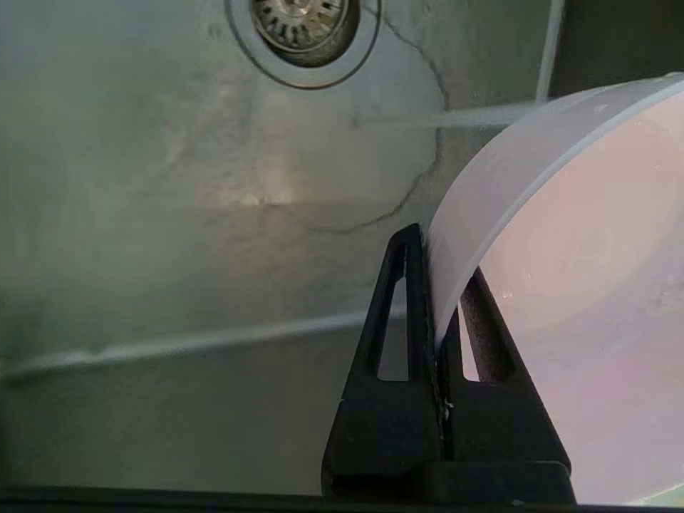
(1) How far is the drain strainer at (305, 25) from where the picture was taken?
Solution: About 35.6cm from the camera.
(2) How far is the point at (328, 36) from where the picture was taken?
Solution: About 36.5cm from the camera.
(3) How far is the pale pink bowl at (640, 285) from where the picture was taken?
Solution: About 17.5cm from the camera.
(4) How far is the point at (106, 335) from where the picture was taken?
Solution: About 37.5cm from the camera.
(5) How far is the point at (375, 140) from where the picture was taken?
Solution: About 41.3cm from the camera.
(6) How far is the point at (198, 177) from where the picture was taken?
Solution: About 36.9cm from the camera.
